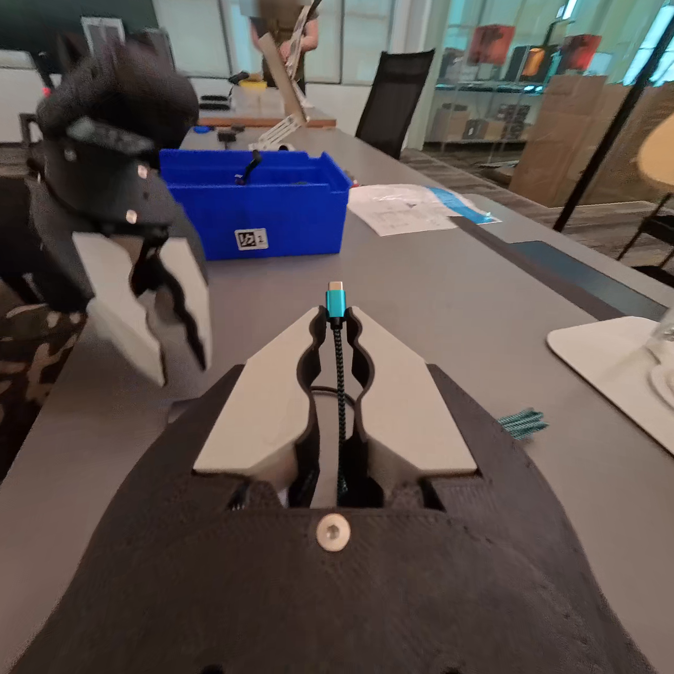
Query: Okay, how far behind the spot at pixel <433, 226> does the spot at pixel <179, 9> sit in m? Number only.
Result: 2.76
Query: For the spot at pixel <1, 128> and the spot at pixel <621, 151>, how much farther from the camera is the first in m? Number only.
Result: 0.63
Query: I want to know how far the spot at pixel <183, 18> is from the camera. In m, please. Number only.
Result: 3.35
